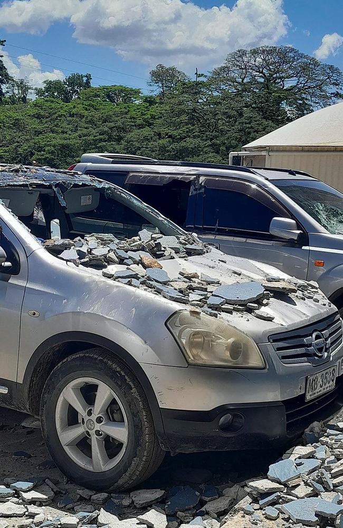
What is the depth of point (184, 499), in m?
3.105
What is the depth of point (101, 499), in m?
3.182
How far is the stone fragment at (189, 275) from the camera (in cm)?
376.2
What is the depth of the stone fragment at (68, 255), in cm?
366.2
